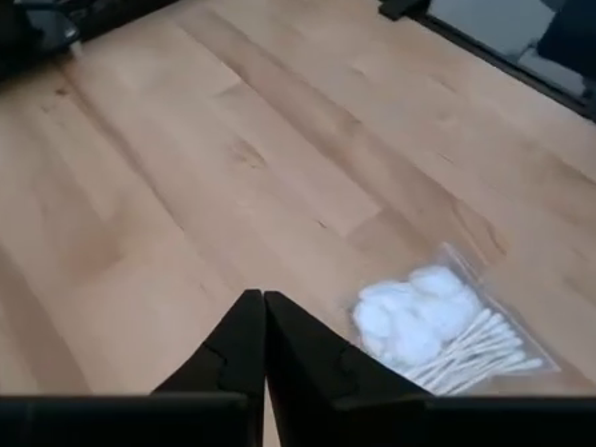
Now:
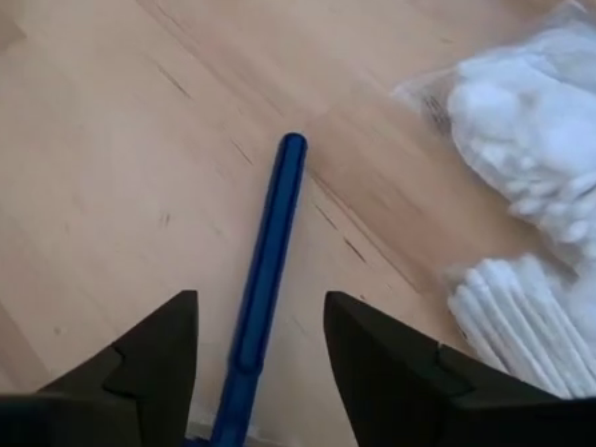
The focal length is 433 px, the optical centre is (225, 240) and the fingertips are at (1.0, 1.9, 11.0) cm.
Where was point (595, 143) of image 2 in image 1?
[423, 349]
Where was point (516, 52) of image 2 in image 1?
[394, 286]
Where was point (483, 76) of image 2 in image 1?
[371, 301]
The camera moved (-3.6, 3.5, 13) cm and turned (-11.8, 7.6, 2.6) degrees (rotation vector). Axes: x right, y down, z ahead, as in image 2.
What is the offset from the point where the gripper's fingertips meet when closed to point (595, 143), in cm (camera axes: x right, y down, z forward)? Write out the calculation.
Match in image 1: (423, 349)
Lens distortion: small
Corrected for the turn = (423, 349) rotated by (11.8, -7.6, -2.6) degrees = (355, 247)
Shift in x = 355 − 595 = -240 px
Pixels from centre = 355 − 225 = 130 px
Depth = (focal length × move right − pixels from centre × move ahead) ÷ shift = (433 × (-3.6) − 130 × 13) ÷ (-240) = (-1558.8 − 1690) ÷ (-240) = -3248.8 ÷ (-240) = 13.5 cm
Right of the camera ≈ 11.7 cm
Down from the camera ≈ -3.1 cm
From the fingertips = (right, down, depth) − fingertips = (11.7, -3.1, 13.5) − (1.0, 1.9, 11.0) = (10.7, -5.0, 2.5) cm
Is that point where the fingertips would close? no
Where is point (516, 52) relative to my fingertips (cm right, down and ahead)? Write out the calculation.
Match in image 1: (394, 286)
Lens distortion: small
Corrected for the turn = (394, 286) rotated by (11.8, -7.6, -2.6) degrees = (331, 190)
Shift in x = 331 − 516 = -185 px
Pixels from centre = 331 − 225 = 106 px
Depth = (focal length × move right − pixels from centre × move ahead) ÷ shift = (433 × (-3.6) − 106 × 13) ÷ (-185) = (-1558.8 − 1378) ÷ (-185) = -2936.8 ÷ (-185) = 15.9 cm
Right of the camera ≈ 10.9 cm
Down from the camera ≈ -7.0 cm
From the fingertips = (right, down, depth) − fingertips = (10.9, -7.0, 15.9) − (1.0, 1.9, 11.0) = (9.9, -8.9, 4.9) cm
Is that point where the fingertips would close? no
